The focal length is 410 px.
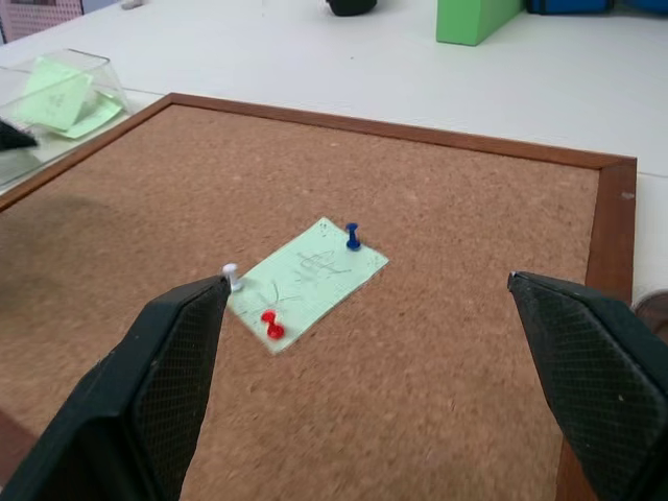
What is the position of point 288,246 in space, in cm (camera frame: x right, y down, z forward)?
(-2.2, -0.2, 22.4)

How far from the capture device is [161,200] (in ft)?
0.893

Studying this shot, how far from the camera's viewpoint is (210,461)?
5.80 inches

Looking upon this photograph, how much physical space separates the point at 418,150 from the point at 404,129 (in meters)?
0.028

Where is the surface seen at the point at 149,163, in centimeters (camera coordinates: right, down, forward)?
(-13.5, -6.6, 31.0)

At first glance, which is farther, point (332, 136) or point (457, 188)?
point (332, 136)

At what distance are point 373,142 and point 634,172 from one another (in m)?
0.159

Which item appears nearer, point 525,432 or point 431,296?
point 525,432

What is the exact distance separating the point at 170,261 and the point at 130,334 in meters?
0.166

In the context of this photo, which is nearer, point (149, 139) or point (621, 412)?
point (621, 412)

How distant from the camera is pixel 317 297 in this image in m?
0.196

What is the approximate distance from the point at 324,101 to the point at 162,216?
0.191m

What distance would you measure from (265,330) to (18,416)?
0.107 m

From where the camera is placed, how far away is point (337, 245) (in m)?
0.221

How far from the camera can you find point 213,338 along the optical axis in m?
0.090

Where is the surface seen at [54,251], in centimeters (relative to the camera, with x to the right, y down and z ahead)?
(-16.5, 0.0, 24.6)

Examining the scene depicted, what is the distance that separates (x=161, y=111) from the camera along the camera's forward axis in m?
0.380

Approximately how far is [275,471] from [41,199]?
265 mm

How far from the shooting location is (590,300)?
2.99 inches

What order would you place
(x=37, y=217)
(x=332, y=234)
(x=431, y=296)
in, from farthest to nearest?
1. (x=37, y=217)
2. (x=332, y=234)
3. (x=431, y=296)

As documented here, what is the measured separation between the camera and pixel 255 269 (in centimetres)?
21.4

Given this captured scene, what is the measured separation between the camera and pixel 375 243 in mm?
219

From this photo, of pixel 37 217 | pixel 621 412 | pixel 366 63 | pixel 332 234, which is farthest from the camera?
pixel 366 63
